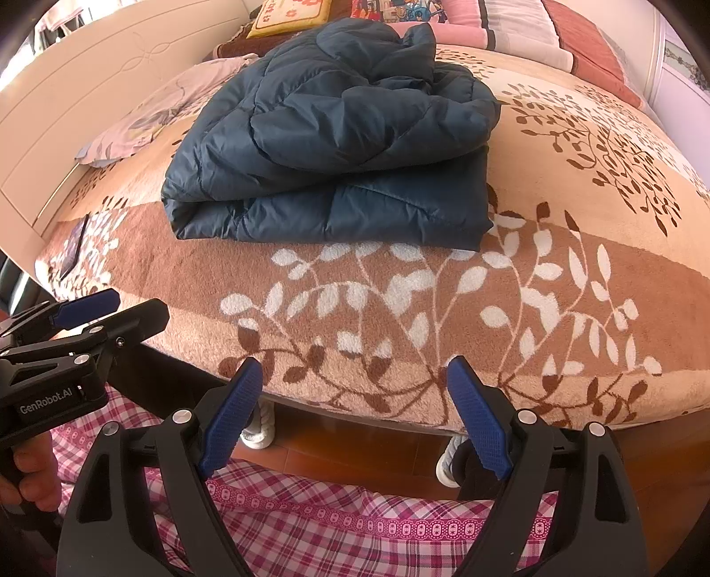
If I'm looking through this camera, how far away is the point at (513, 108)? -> 32.1 centimetres.
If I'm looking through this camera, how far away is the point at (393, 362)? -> 17.6 centimetres.
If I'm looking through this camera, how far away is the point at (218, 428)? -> 7.1 centimetres.
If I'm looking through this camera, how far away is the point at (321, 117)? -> 12.4 centimetres.
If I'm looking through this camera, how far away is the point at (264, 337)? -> 19.7 centimetres.
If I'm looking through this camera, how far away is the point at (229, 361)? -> 19.3 centimetres.
